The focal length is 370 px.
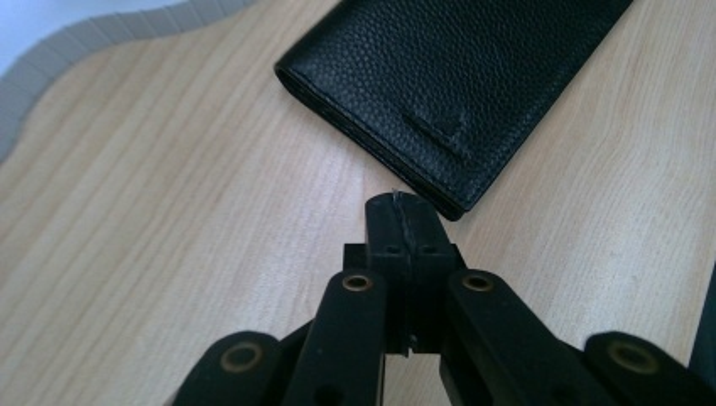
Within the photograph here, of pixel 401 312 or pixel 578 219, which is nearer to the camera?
pixel 401 312

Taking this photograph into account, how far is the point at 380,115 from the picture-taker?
136 mm

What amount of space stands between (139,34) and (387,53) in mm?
109

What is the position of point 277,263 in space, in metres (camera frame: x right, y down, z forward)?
(-0.031, 0.023, 0.139)

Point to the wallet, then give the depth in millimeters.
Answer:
(448, 76), 140 millimeters

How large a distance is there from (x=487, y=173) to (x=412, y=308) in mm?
70

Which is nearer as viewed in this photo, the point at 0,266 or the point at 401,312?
the point at 401,312

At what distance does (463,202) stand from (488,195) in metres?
0.022

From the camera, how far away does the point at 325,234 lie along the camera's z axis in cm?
14.2

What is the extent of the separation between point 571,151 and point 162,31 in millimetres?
181

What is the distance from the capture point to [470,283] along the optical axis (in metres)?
0.075

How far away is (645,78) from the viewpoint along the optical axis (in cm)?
15.8

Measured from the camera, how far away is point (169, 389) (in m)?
0.129

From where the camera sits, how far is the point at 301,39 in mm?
145

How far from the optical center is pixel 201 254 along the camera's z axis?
14.0 cm

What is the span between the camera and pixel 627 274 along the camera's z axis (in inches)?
5.40

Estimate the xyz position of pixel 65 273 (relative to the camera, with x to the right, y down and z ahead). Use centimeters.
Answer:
(-11.1, 2.6, 13.8)

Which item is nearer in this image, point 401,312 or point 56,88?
point 401,312
